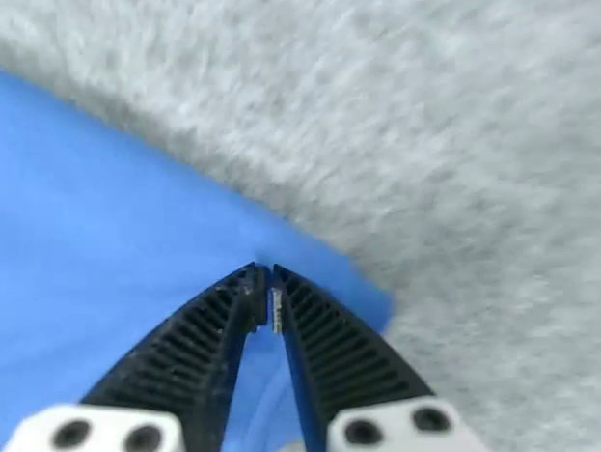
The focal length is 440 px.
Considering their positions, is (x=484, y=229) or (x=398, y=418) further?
(x=484, y=229)

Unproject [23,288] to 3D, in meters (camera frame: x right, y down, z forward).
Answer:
(-0.085, 0.019, 0.135)

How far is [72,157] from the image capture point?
11.8cm

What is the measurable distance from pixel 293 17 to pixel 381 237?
68 mm

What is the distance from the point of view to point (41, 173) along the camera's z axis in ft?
0.393

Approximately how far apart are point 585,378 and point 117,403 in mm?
165

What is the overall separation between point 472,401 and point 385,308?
5.8 cm

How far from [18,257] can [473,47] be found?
141 mm

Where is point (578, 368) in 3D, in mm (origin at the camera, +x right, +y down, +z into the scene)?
(102, 52, 163)

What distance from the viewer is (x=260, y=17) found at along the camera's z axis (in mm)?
110

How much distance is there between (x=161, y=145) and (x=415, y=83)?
0.072 metres

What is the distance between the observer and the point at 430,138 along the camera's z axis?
0.124 meters

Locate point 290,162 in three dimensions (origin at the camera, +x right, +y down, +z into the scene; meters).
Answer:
(-0.003, -0.018, 0.126)

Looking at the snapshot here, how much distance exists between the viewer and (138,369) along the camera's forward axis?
90mm

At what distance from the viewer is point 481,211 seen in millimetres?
135

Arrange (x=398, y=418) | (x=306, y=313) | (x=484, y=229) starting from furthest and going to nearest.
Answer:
1. (x=484, y=229)
2. (x=306, y=313)
3. (x=398, y=418)

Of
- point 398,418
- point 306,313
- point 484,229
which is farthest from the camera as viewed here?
point 484,229

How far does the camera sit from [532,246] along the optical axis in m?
0.140

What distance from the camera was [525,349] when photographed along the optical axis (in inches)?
6.22

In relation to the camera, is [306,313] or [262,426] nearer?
[306,313]

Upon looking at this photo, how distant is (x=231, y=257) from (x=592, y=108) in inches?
4.36

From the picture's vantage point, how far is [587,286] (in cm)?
14.7
